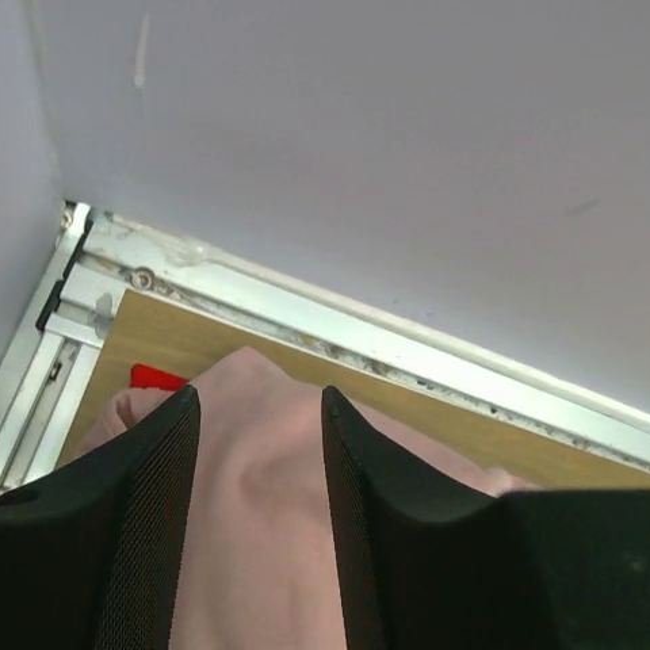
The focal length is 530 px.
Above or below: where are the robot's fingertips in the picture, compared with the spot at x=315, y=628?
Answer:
Above.
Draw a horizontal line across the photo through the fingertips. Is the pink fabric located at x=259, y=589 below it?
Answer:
Yes.
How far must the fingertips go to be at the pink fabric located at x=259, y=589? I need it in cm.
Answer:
9.2 cm.
